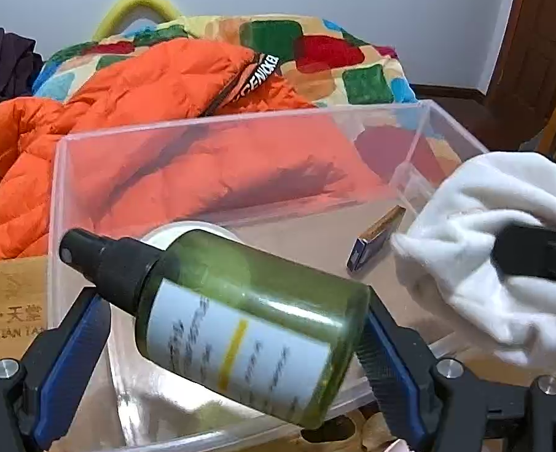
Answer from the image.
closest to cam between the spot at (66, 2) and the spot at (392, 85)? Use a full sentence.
Of the spot at (66, 2) and the spot at (392, 85), the camera is closer to the spot at (392, 85).
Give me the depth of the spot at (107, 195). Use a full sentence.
The estimated depth of the spot at (107, 195) from the camera is 0.200 metres.
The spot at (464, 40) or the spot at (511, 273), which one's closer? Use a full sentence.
Of the spot at (511, 273) and the spot at (464, 40), the one in front from the camera's view is the spot at (511, 273).
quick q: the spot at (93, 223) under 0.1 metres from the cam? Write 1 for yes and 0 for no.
0
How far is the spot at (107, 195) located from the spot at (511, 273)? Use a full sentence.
Measured point to point, the spot at (107, 195) and the spot at (511, 273) are 0.202 metres apart.
